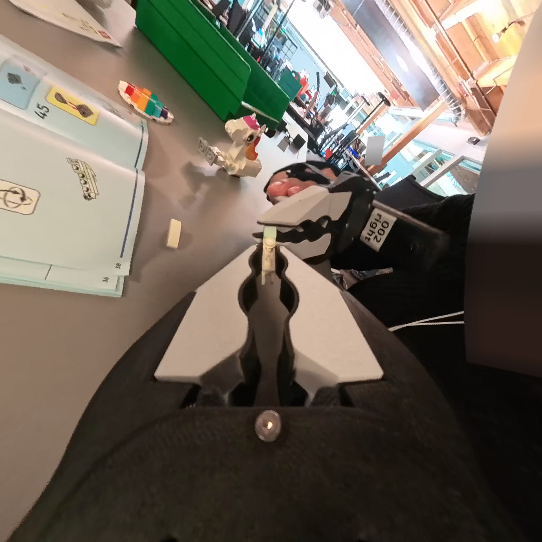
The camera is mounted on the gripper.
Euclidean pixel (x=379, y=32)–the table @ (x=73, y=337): 6465 mm
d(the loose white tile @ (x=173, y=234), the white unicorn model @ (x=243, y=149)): 187 mm
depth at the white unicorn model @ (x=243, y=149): 308 mm
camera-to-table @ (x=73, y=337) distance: 112 mm
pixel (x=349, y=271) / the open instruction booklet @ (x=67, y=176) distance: 2785 mm
